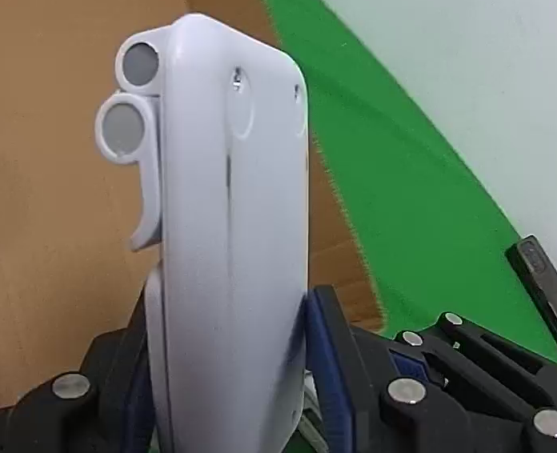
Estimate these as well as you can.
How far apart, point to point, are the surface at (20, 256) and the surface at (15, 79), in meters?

Just about 0.105 meters.

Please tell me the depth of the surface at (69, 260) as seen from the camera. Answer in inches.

Looks like 9.6 inches.

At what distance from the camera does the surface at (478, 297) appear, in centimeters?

Close to 48.7 centimeters.

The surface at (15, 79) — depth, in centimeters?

Around 24.7 centimeters.

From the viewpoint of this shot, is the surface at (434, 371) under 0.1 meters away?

Nope.

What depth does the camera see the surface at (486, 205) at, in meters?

Roughly 0.626 meters.

